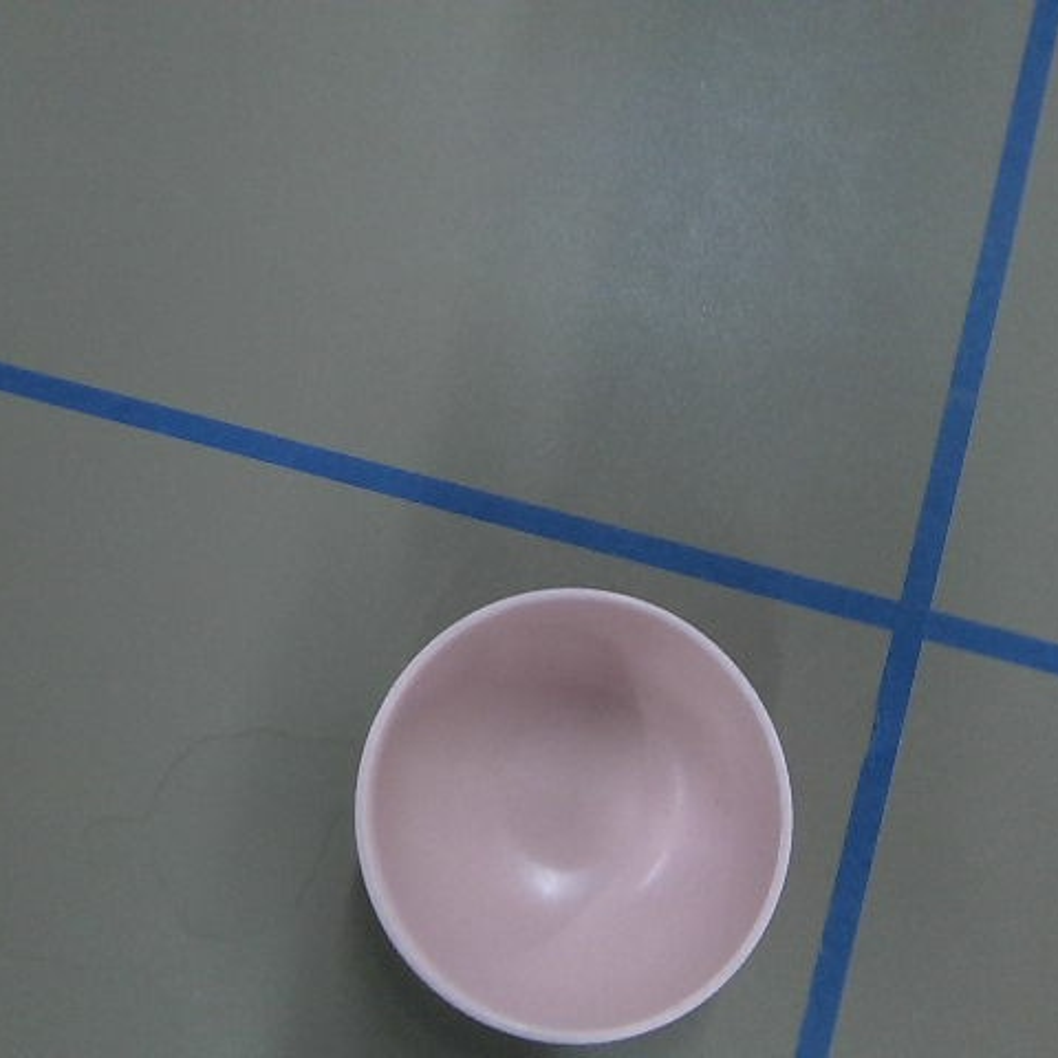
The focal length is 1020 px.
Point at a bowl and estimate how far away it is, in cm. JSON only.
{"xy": [574, 792], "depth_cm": 34.2}
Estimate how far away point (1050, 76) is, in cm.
36.5
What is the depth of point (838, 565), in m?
0.345
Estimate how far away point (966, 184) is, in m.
0.361
